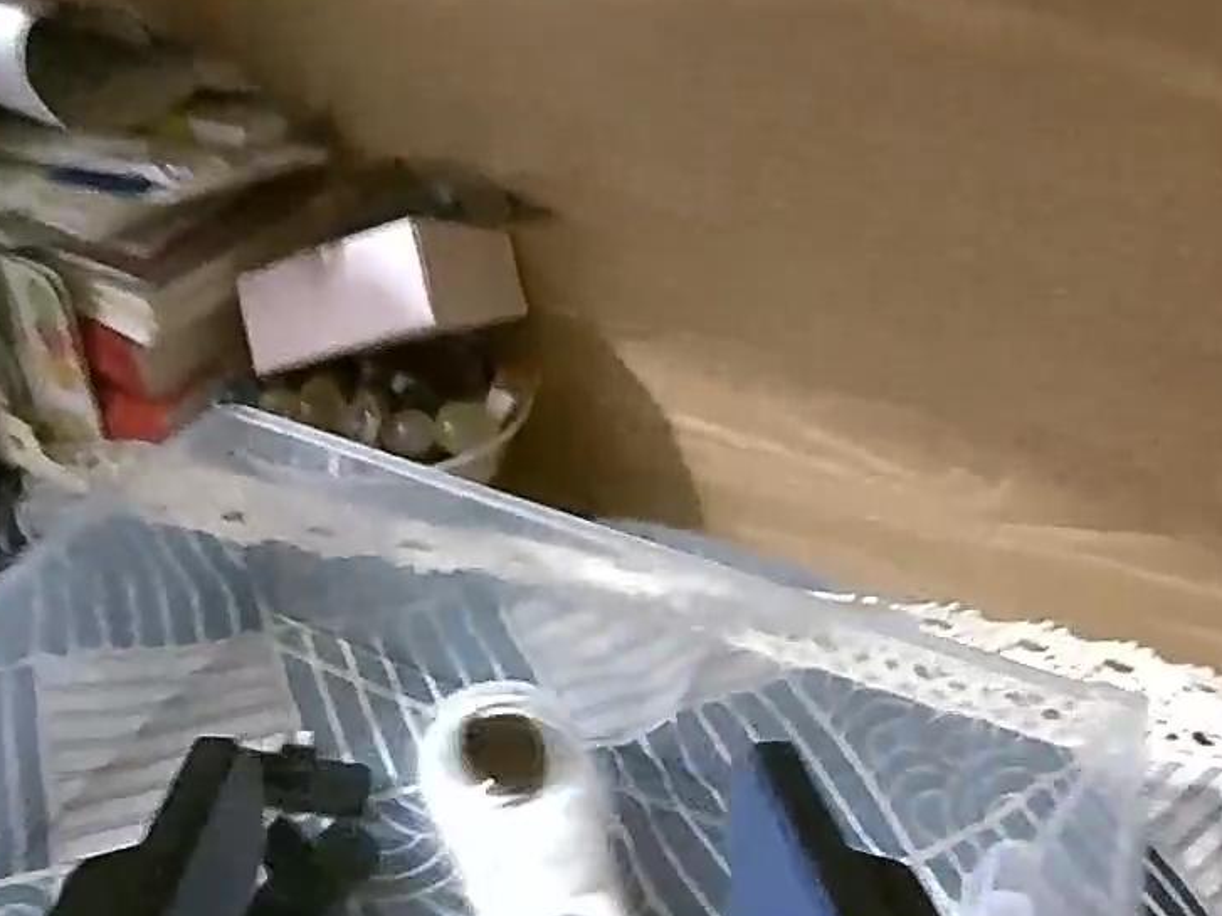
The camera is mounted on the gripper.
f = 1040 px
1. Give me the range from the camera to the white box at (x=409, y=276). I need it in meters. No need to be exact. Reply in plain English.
The z-distance from the camera to the white box at (x=409, y=276) is 0.30 m.
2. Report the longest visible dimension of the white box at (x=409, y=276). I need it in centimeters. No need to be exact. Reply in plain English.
From one end to the other, the white box at (x=409, y=276) is roughly 9 cm.
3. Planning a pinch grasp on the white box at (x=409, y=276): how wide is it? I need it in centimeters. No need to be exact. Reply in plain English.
To grasp the white box at (x=409, y=276), the gripper must open about 4 cm.
